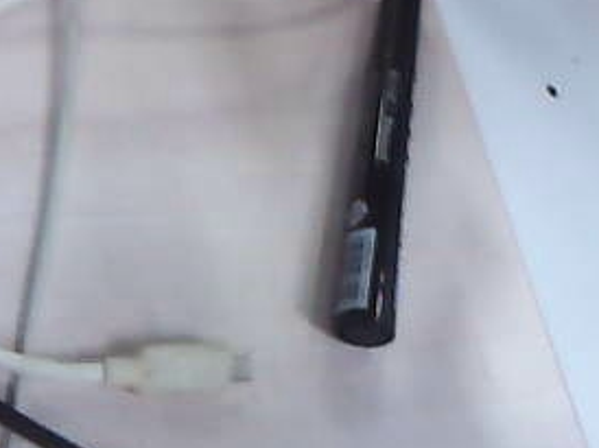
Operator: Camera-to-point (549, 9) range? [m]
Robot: 0.39
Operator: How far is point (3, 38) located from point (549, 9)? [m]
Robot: 0.21
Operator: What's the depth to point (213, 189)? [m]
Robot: 0.30
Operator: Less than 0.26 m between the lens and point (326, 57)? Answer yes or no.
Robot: No
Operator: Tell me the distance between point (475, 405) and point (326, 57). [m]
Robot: 0.13
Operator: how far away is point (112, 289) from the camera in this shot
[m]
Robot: 0.27
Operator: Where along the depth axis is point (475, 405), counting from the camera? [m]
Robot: 0.30
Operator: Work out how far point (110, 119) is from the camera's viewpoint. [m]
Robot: 0.30
